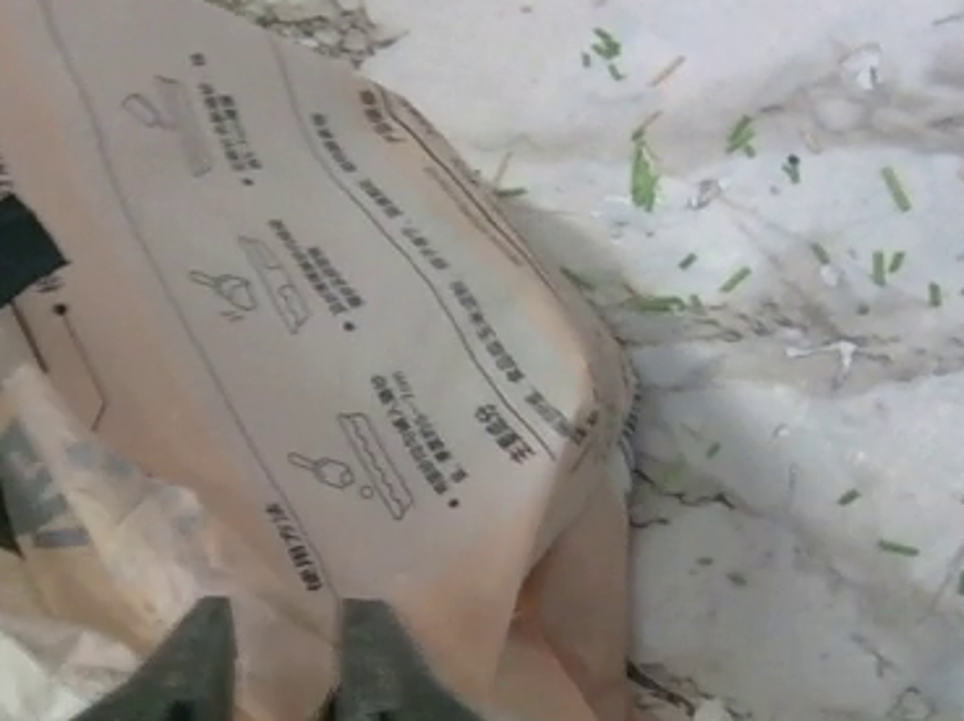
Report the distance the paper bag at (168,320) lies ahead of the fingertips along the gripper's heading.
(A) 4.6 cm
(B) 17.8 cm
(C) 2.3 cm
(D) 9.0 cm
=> (A)
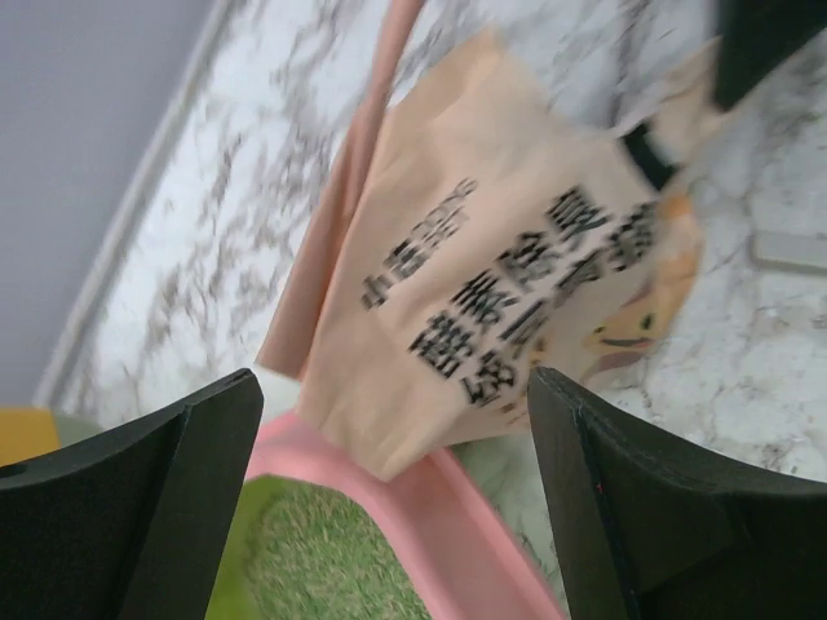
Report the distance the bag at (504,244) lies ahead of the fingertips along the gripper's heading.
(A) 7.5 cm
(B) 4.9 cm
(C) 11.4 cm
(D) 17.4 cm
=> (A)
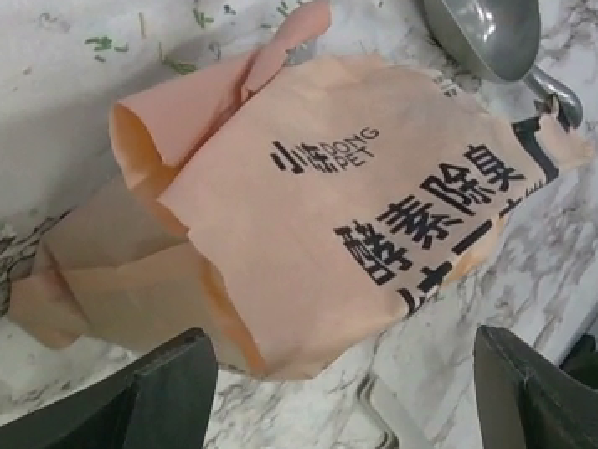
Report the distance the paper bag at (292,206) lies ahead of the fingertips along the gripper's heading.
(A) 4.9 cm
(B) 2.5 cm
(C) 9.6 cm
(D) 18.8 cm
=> (A)
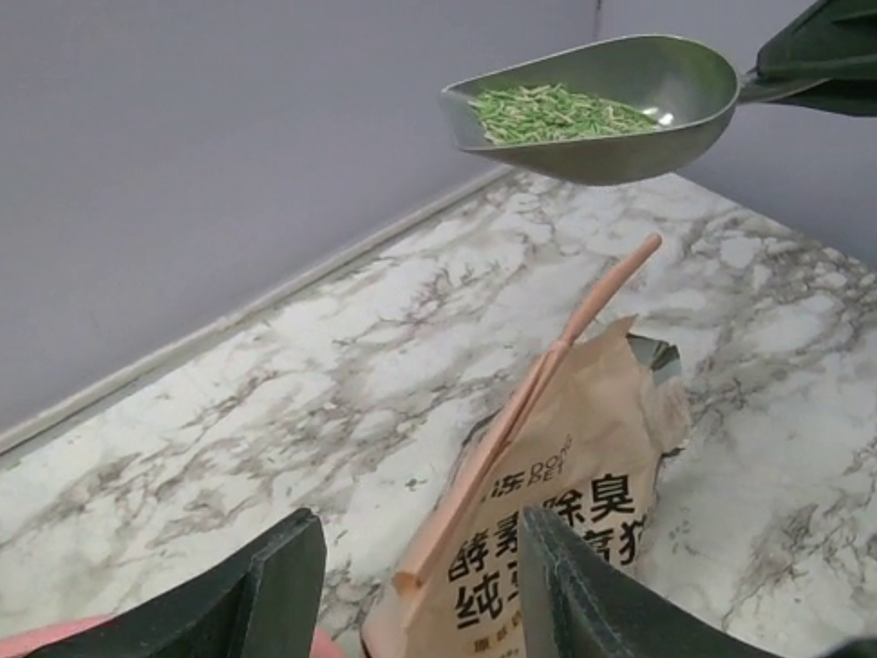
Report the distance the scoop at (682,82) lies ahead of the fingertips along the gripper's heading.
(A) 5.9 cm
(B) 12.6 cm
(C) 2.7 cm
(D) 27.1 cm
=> (D)
